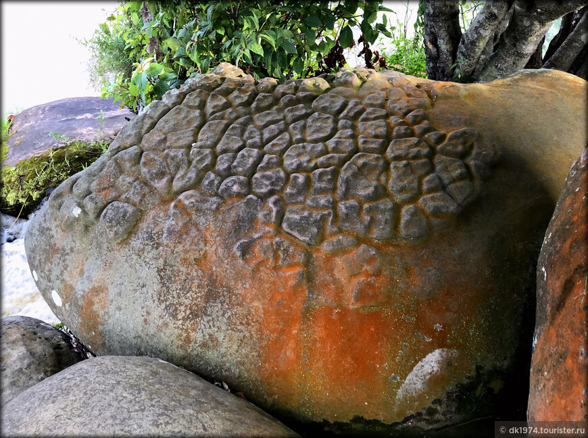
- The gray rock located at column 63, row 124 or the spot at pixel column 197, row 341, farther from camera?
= gray rock located at column 63, row 124
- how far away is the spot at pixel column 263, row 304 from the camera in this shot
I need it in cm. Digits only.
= 202.7
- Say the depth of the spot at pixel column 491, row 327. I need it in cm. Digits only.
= 198.7
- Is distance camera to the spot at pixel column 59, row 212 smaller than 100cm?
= No.
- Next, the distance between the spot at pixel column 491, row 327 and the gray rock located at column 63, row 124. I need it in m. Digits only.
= 3.286
